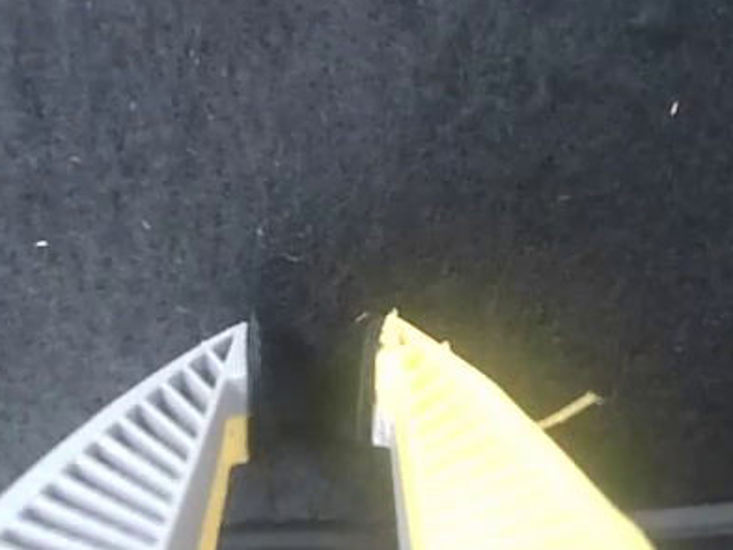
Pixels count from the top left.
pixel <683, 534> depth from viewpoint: 128 mm
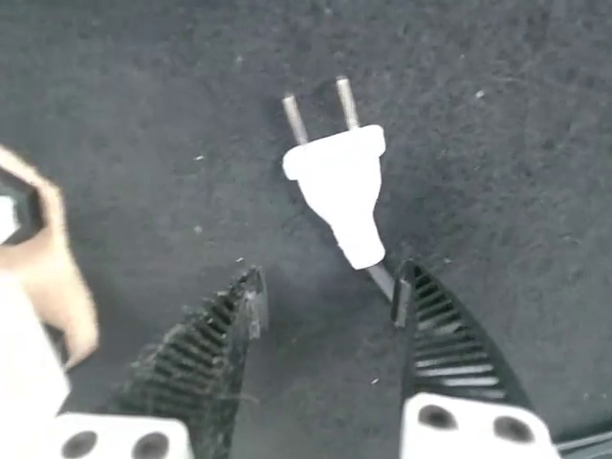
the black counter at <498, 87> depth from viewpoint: 108 mm
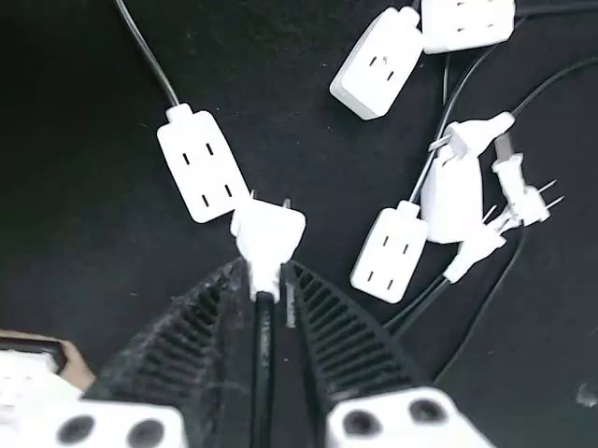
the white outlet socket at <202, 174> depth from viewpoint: 202 mm
